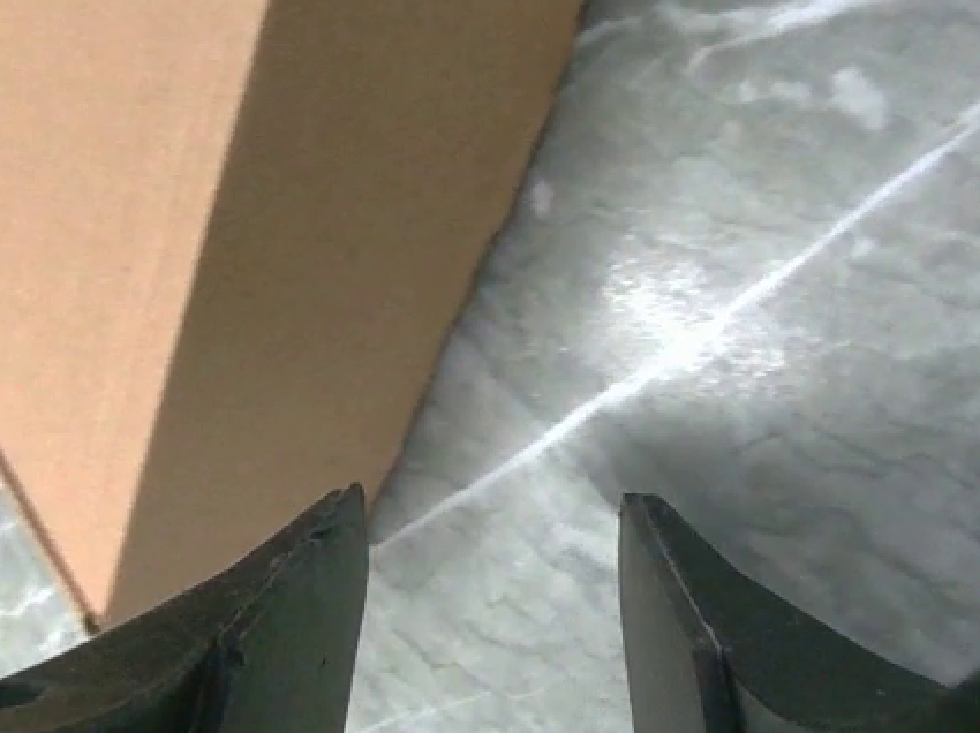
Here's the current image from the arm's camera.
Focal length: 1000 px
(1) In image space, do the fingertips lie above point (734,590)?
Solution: Yes.
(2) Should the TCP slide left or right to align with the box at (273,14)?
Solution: Left.
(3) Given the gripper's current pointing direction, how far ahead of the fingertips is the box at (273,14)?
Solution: Looks like 34 mm.
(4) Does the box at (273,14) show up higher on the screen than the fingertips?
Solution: Yes.
